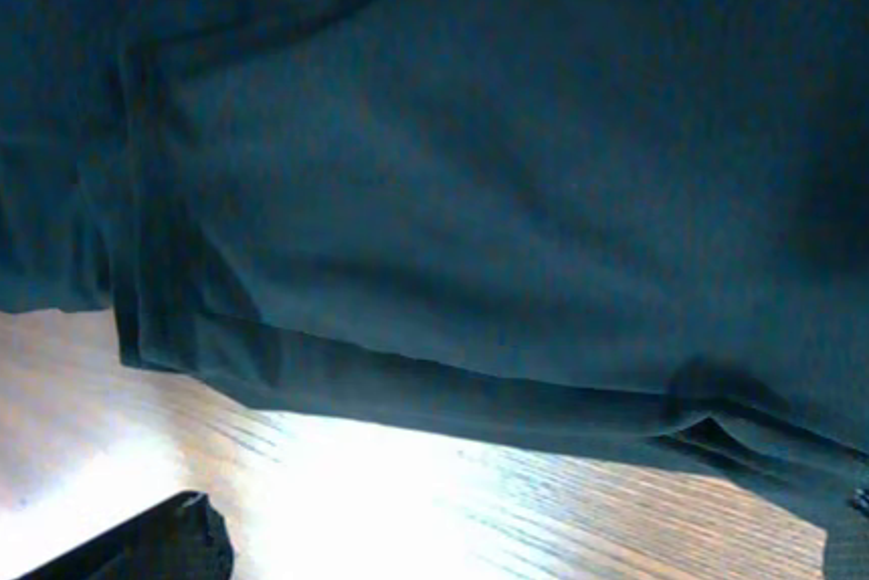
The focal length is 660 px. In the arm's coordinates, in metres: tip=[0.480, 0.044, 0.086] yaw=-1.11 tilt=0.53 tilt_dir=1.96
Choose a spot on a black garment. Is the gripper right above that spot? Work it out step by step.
Black garment: at (536, 186)
Going straight down, the gripper lands at: (698, 312)
Gap right in the image ~ -0.046 m
Gap up in the image ~ 0.027 m
Image right, in the arm's axes = (cos(yaw), sin(yaw)) = (cos(-1.11), sin(-1.11)) = (0.445, -0.896)
Image up, in the arm's axes = (-sin(yaw), cos(yaw)) = (0.896, 0.445)
Move = gap right * image right + gap up * image up = -0.046 * (0.445, -0.896) + 0.027 * (0.896, 0.445) = (0.004, 0.053) m
Target = tip + move = (0.480, 0.044) + (0.004, 0.053) = (0.484, 0.097) m
Distance to move = sqrt(0.004**2 + 0.053**2) = 0.053 m
Lined up (within 0.02 m)? 0.053 >= 0.02, so no
